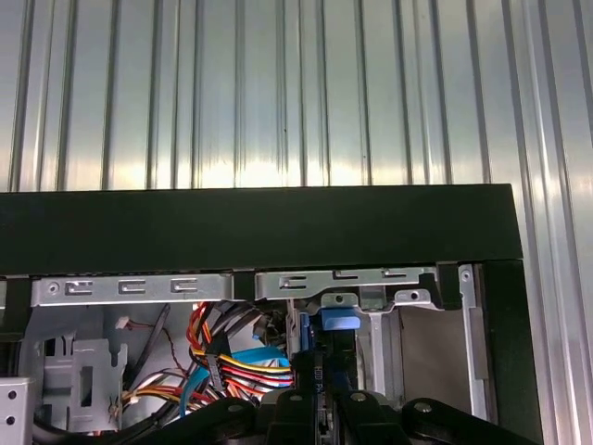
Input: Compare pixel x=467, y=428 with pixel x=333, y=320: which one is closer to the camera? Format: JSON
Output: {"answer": "pixel x=467, y=428"}
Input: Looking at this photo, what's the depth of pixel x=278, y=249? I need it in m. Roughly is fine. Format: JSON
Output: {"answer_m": 0.16}
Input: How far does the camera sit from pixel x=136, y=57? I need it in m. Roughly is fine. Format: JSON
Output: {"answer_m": 0.35}
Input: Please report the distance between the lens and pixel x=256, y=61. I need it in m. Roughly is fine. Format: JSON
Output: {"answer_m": 0.36}
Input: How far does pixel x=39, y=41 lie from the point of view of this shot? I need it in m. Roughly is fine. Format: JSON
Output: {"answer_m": 0.34}
